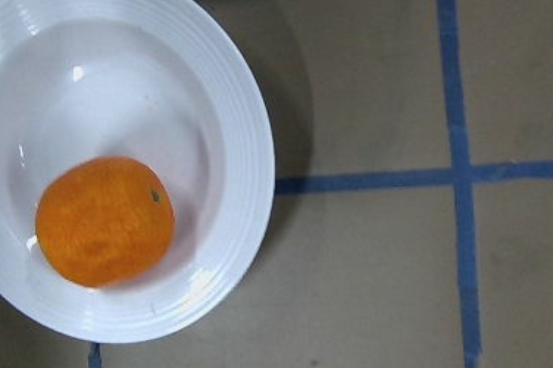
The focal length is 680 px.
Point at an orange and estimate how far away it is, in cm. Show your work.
Location: (106, 218)
Opposite edges: (42, 252), (165, 191)
Apparent span = sqrt((165 - 42)**2 + (252 - 191)**2) = 137 px
True span ~ 7.4 cm
Distance from the camera = focal length * true span / apparent span = 680 * 7.4 / 137 = 36.7 cm
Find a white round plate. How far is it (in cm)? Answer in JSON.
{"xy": [90, 62], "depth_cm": 41.5}
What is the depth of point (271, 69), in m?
0.40
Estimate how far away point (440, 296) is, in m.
0.39
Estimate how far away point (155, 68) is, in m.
0.40
